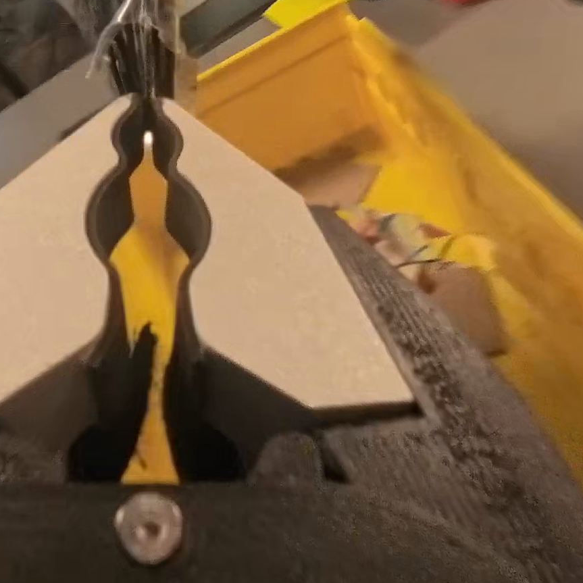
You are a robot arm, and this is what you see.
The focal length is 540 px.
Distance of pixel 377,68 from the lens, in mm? Roughly 326 mm.
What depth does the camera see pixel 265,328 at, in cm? The depth is 7.9 cm.
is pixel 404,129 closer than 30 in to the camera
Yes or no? Yes
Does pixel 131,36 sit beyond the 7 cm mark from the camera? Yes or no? Yes
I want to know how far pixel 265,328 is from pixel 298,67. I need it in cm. About 31.9 cm, straight-line.
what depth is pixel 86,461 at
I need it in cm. Maybe 28.9 cm.
